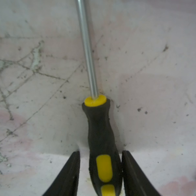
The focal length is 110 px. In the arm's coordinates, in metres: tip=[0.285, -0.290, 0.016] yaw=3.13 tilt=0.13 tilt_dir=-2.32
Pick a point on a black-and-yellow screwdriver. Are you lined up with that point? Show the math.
Black-and-yellow screwdriver: at (99, 129)
Going straight down, the gripper lands at: (101, 158)
Offset right in the picture: about -0.001 m
Offset up in the picture: about 0.035 m
Picture right, in the arm's axes = (cos(yaw), sin(yaw)) = (cos(3.13), sin(3.13)) = (-1.000, 0.012)
Picture up, in the arm's axes = (-sin(yaw), cos(yaw)) = (-0.012, -1.000)
Move = offset right * picture right + offset up * picture up = -0.001 * (-1.000, 0.012) + 0.035 * (-0.012, -1.000) = (0.001, -0.035) m
Goal = tip + move = (0.285, -0.290) + (0.001, -0.035) = (0.286, -0.325) m
Distance to move = sqrt(0.001^2 + (-0.035)^2) = 0.035 m
Lined up (within 0.02 m)? 0.035 >= 0.02, so no
